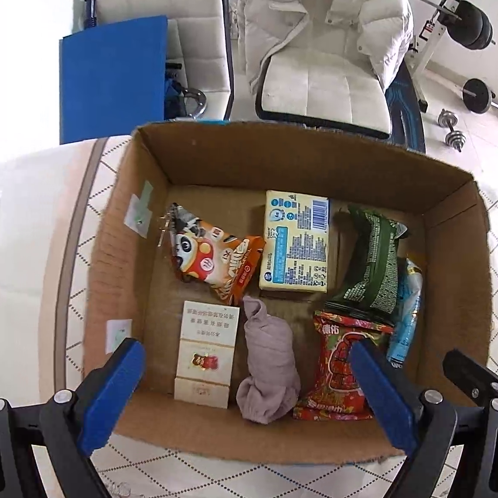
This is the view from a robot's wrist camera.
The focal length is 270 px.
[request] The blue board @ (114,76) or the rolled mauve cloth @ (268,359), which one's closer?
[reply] rolled mauve cloth
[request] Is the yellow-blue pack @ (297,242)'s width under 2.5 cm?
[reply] no
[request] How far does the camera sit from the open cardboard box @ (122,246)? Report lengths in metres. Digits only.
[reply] 0.215
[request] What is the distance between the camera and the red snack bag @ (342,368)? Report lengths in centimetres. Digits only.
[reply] 22.7
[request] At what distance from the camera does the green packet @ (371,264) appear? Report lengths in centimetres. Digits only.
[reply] 22.9
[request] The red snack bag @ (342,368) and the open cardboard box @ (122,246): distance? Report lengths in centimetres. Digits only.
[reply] 22.9
